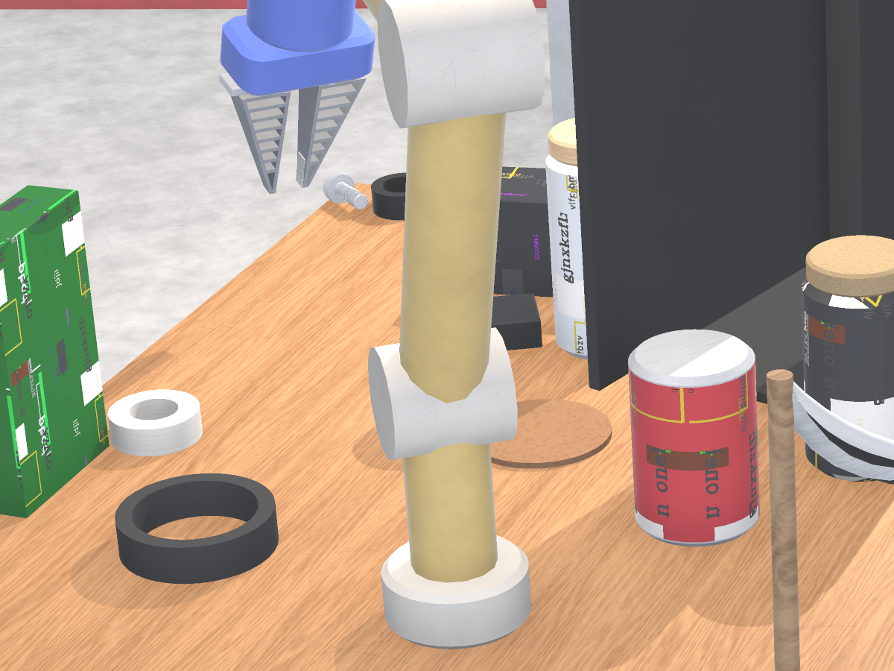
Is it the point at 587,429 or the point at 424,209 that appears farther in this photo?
the point at 587,429

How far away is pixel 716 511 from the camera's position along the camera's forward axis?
6.124 ft

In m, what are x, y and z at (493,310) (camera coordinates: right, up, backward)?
(0.031, 0.017, -2.159)

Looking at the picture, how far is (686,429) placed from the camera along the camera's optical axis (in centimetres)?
184.4

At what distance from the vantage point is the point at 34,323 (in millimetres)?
1952

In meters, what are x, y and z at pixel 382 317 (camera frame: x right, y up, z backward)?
(-0.044, 0.012, -2.213)

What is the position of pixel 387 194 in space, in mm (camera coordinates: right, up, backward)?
(-44, 104, -2370)

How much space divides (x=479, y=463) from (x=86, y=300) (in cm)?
35.5

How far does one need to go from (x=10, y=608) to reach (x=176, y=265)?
2.438 meters

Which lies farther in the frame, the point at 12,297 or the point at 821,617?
the point at 12,297

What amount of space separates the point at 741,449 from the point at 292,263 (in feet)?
1.791

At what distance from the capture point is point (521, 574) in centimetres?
179.5

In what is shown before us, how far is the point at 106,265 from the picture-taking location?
4306 millimetres

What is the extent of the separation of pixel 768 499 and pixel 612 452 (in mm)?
118

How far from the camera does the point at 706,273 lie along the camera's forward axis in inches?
77.60

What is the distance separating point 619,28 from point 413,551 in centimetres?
32.4

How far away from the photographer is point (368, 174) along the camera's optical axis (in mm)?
4546

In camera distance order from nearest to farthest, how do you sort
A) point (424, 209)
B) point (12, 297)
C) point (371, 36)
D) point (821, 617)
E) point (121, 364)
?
point (424, 209), point (821, 617), point (12, 297), point (371, 36), point (121, 364)

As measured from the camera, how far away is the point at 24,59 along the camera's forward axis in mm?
5109

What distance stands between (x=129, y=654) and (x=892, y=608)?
430 millimetres

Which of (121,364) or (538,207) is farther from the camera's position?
(121,364)

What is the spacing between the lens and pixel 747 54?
1953 millimetres

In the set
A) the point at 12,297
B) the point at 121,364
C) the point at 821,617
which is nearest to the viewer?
the point at 821,617
